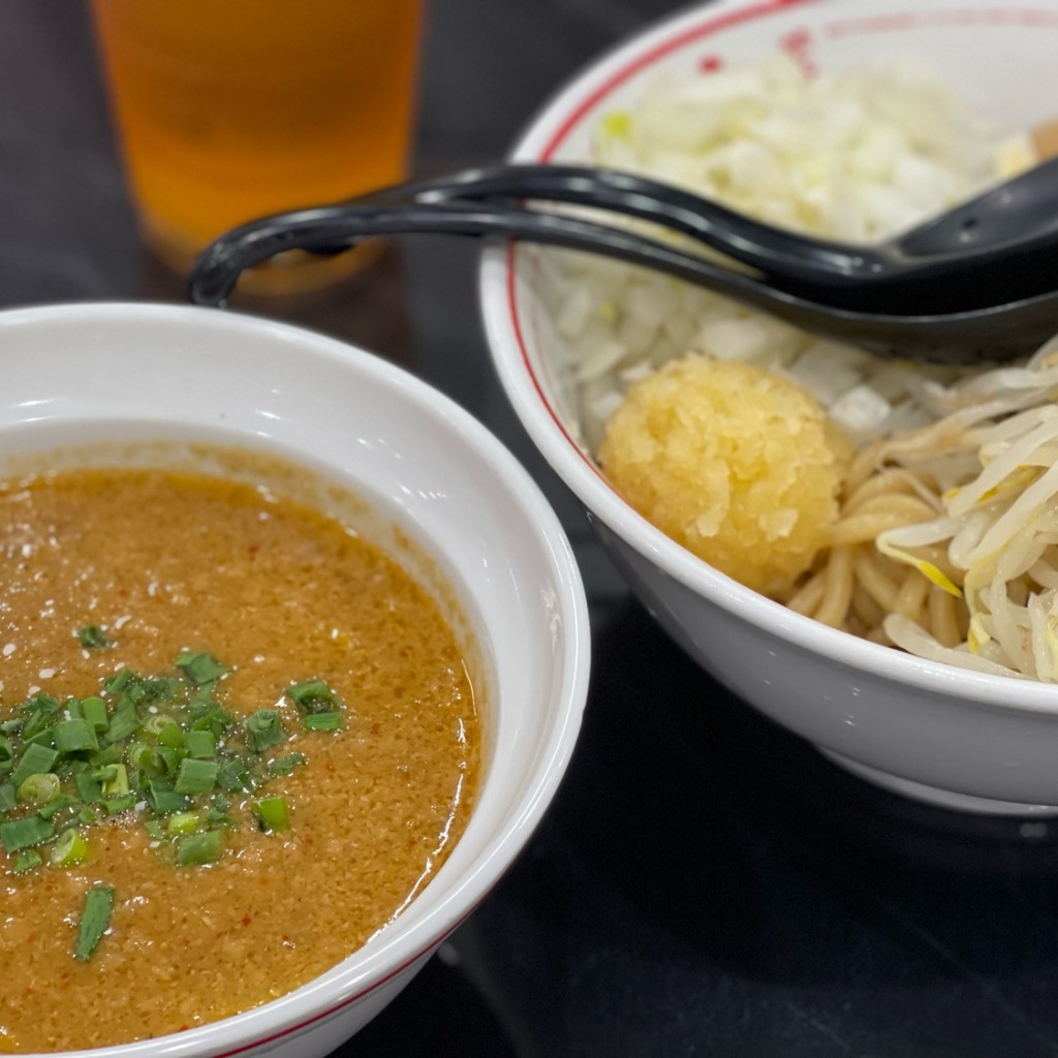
the chopped green onion at (93, 921) measured width: 0.4 cm.
farther from viewpoint the chopped green onion at (93, 921) vs the grated garlic ball: The grated garlic ball.
the grated garlic ball breadth: 4.1 cm.
the spoon handle at (455, 221) distance from viewpoint: 33.9 cm.
the chopped green onion at (93, 921) len: 1.1 cm.
the spoon handle at (455, 221) length estimate: 10.4 cm.
